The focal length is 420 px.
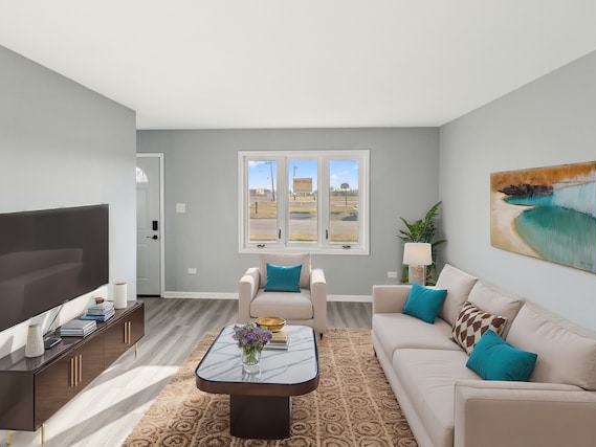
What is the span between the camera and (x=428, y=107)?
4.68 m

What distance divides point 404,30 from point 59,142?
274cm

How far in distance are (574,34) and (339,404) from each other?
2.92 metres

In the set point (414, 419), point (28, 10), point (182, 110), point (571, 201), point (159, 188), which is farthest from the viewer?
point (159, 188)

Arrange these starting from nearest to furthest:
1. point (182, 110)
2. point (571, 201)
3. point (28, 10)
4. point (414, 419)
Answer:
point (28, 10), point (414, 419), point (571, 201), point (182, 110)

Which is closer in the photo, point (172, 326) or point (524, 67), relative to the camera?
point (524, 67)

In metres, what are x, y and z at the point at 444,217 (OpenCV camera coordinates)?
(2.04, -0.09, 5.90)

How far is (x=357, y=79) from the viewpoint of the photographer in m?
3.52

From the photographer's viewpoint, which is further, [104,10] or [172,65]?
[172,65]

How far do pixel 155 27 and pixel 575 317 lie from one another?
3.43 metres

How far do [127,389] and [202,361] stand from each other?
91 cm

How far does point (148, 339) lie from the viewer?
4.50 m

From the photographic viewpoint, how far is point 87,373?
10.3ft

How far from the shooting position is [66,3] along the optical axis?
213 centimetres

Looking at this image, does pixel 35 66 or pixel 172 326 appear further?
pixel 172 326

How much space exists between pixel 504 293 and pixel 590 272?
0.58m

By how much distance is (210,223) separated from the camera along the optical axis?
20.4 ft

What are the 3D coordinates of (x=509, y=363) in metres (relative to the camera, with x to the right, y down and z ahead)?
(1.21, 0.81, 2.45)

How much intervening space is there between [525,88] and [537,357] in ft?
7.89

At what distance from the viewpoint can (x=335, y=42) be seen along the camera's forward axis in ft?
8.81

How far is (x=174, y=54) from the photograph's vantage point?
2902 mm

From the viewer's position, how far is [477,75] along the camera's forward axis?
11.4ft

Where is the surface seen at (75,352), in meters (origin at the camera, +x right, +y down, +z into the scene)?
(-1.60, 0.93, 2.96)
